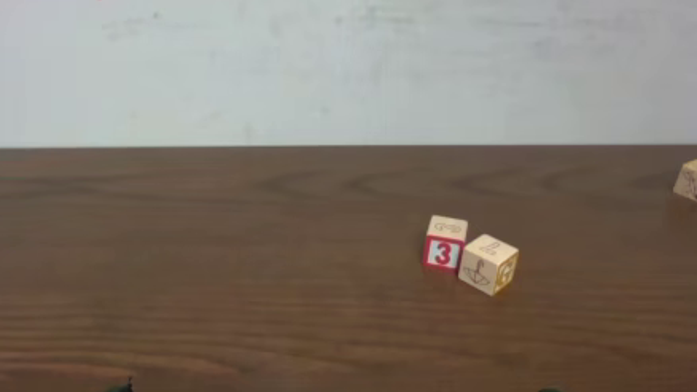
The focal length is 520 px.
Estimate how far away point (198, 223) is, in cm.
46.9
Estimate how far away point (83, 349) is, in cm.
33.4
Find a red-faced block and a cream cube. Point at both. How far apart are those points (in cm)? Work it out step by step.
Red-faced block: pixel (446, 231), depth ≈ 39.9 cm
Cream cube: pixel (492, 255), depth ≈ 37.3 cm
Difference across the image ≈ 3.3 cm
Depth difference = 39.9 − 37.3 = 2.6 cm
Total distance = √(difference across the image² + depth difference²) = √(3.3² + 2.6²) = 4.2 cm
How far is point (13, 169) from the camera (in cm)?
56.6
